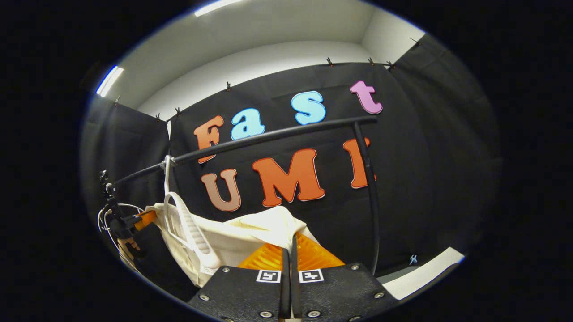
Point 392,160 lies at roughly 760 mm from the camera.
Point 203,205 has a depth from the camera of 933 mm.
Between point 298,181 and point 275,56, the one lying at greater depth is point 275,56.
